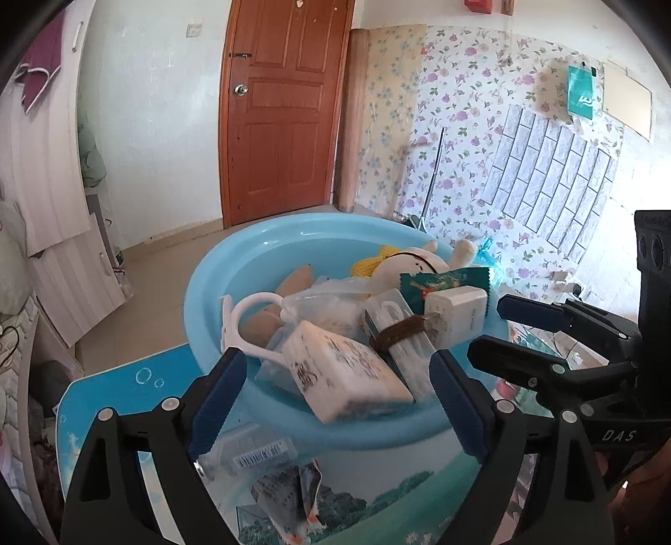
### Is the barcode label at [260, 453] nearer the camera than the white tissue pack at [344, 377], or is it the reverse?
The white tissue pack

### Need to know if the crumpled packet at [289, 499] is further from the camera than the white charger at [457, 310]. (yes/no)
No

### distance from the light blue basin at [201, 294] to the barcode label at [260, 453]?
Roughly 116 mm

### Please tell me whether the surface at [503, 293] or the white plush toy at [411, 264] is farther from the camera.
The surface at [503, 293]

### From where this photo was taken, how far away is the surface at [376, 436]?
Roughly 96 mm

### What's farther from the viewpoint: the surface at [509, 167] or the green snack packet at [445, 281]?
The surface at [509, 167]

